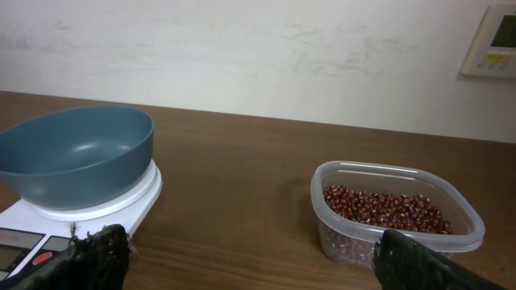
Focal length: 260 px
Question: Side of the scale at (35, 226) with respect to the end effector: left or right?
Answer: Left

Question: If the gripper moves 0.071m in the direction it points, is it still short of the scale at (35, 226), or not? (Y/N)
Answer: Y

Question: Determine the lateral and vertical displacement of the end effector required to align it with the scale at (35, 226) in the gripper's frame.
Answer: Left: 0.240m, down: 0.127m

